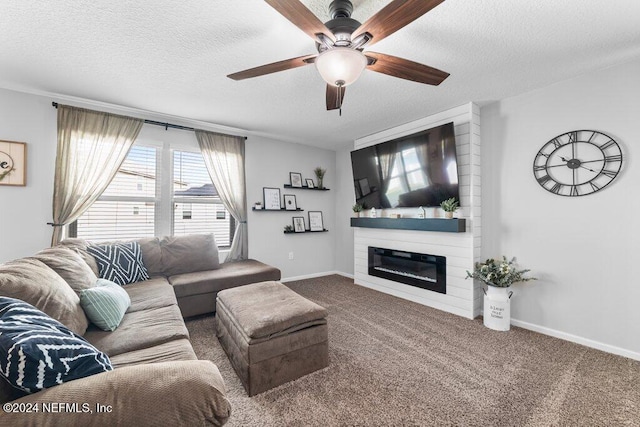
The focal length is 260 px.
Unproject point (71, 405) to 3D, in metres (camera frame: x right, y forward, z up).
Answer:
(-0.75, 0.78, -0.58)

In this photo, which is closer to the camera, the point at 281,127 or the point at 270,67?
the point at 270,67

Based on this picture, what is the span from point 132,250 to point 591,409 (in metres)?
4.03

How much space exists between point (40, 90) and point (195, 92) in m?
1.58

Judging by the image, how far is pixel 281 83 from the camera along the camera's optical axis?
8.14 feet

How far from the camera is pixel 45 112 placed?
2.77m

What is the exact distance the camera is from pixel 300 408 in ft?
5.15

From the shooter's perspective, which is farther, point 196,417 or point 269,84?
point 269,84

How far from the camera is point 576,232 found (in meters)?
2.41

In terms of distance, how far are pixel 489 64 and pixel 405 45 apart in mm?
825

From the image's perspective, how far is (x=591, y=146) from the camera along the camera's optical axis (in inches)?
91.6

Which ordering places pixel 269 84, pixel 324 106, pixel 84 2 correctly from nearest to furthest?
pixel 84 2
pixel 269 84
pixel 324 106

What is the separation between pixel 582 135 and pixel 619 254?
42.8 inches

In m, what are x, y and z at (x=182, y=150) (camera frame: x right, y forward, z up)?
(-1.91, 3.60, 0.88)

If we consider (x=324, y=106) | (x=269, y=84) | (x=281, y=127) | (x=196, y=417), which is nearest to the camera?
(x=196, y=417)

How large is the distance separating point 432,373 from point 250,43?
279 cm

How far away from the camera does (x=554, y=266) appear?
2.54 meters

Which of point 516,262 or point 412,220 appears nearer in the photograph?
point 516,262

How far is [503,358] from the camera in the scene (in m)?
2.11

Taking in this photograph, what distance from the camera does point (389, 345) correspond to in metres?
2.32

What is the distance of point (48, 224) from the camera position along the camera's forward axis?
277 cm

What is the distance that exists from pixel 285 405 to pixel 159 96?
3113mm

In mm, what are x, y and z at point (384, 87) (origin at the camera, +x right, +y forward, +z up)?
(645, 2582, 1260)
